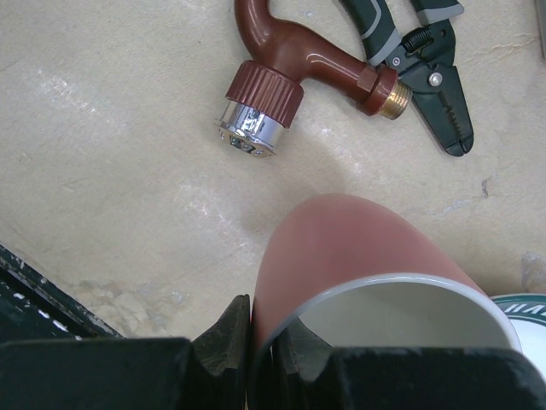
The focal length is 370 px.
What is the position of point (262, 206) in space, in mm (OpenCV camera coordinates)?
(-7, 1, 239)

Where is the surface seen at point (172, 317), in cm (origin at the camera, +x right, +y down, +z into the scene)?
(-7.2, 8.1, 26.4)

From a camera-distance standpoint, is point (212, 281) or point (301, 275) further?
point (212, 281)

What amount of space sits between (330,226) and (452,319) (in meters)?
0.06

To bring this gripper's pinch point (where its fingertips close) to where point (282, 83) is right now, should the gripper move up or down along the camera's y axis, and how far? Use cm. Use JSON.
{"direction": "up", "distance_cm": 9.8}

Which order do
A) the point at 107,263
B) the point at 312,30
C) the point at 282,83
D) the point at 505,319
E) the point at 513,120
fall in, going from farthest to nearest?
the point at 107,263
the point at 513,120
the point at 312,30
the point at 282,83
the point at 505,319

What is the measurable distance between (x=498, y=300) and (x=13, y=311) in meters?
0.32

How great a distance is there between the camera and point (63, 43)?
20.4 centimetres

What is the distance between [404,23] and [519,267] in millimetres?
185

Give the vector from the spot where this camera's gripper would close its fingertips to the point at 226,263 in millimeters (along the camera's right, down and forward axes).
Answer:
(-28, 2, 105)

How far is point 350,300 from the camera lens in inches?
6.49

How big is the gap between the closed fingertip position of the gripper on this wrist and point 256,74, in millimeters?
109

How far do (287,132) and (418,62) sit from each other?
0.270 ft

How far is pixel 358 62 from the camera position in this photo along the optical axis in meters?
0.20

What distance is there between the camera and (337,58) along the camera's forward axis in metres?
0.19

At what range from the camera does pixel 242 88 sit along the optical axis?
18.5 cm

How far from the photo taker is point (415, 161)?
0.763 feet

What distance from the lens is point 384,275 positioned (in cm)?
9.5

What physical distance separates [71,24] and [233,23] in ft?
0.29

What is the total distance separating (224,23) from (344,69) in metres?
0.07

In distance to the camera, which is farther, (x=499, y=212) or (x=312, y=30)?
(x=499, y=212)

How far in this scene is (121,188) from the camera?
0.760 feet

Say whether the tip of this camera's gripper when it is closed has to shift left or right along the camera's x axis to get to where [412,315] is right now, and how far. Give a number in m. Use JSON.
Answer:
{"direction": "right", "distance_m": 0.062}

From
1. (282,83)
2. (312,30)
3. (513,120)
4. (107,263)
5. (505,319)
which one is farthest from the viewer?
(107,263)

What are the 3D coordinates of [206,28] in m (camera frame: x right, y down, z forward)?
(-0.037, -0.097, 0.204)

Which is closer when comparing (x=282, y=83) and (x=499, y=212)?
(x=282, y=83)

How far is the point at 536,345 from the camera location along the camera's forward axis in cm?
24.6
